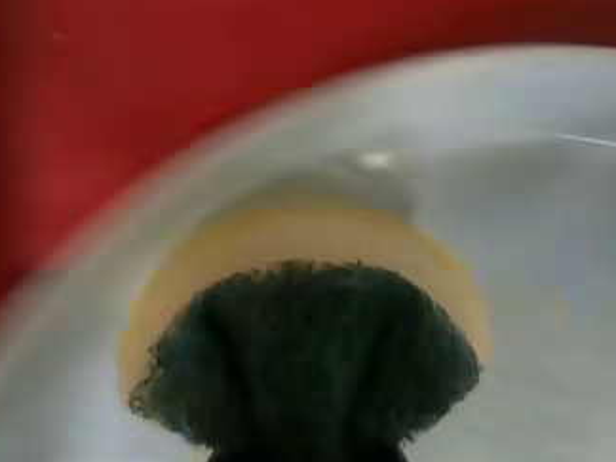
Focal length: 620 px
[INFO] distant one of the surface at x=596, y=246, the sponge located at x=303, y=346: surface at x=596, y=246
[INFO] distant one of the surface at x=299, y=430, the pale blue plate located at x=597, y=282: pale blue plate located at x=597, y=282
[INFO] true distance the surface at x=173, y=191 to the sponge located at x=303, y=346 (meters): 0.034
